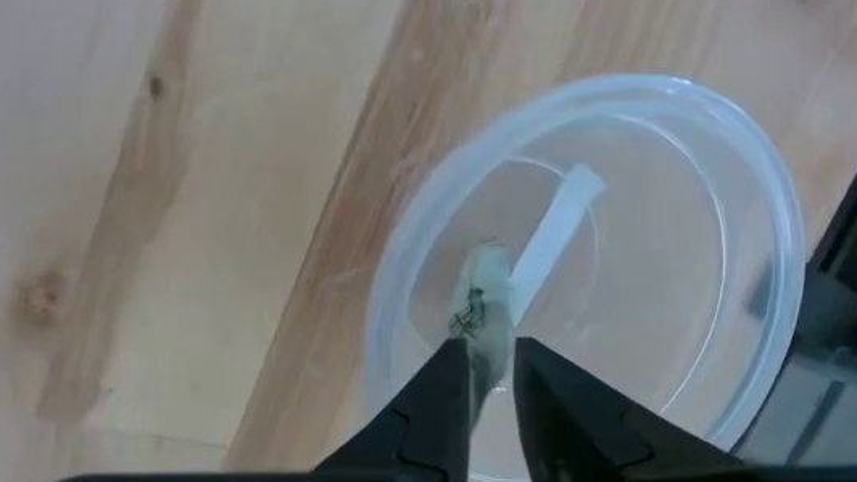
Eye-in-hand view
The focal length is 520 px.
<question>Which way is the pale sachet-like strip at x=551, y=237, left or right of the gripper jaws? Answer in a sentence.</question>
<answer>To reach the pale sachet-like strip at x=551, y=237, the hand has to go right.</answer>
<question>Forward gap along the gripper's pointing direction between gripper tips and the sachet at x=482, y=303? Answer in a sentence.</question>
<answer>The along-axis distance from the fingertips to the sachet at x=482, y=303 works out to 0.010 metres.</answer>
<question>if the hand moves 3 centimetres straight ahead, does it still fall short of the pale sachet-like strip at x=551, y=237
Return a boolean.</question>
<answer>true</answer>
